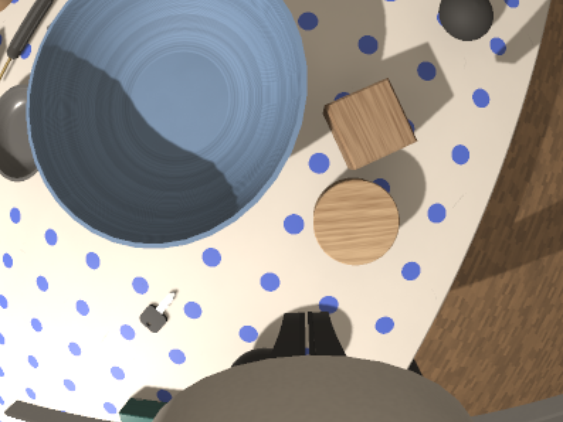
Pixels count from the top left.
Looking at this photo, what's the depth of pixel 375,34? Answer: 248 millimeters
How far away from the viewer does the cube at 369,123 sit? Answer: 216 millimeters
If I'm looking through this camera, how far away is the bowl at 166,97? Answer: 262 millimeters
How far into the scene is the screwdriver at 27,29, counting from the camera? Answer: 255 millimeters
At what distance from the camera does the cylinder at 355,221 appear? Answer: 239 millimeters
